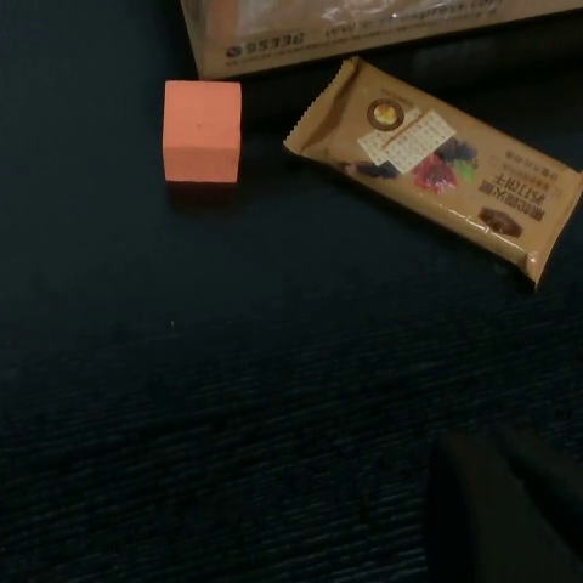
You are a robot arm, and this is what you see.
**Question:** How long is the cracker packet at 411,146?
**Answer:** Around 130 millimetres long.

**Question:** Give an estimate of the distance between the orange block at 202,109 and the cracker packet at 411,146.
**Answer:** 102 millimetres or so.

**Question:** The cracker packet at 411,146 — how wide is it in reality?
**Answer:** Something like 54 millimetres.

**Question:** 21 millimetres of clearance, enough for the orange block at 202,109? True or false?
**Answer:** False.

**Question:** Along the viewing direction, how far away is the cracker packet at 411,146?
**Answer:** It's about 351 millimetres away.

